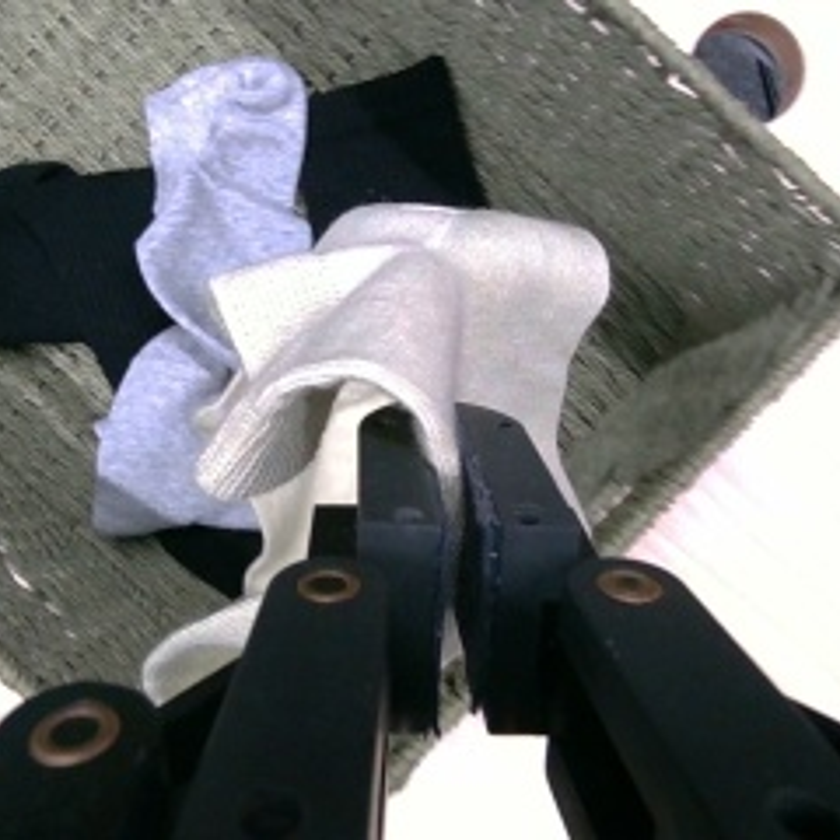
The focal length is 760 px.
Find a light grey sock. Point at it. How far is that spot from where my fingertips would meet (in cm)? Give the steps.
Where the fingertips would meet: pixel (426, 464), depth ≈ 11.2 cm
Light grey sock: pixel (225, 120), depth ≈ 29.8 cm
Forward = object depth - fingertip depth = 29.8 - 11.2 = 18.6 cm
Right of the fingertips ≈ -6.4 cm
Down from the fingertips ≈ -12.4 cm
Straight-line distance = √(forward² + right² + down²) = √(18.6² + (-6.4)² + (-12.4)²) = 23.3 cm
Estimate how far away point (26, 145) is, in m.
0.32
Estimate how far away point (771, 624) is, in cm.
32.8
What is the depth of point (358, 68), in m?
0.32
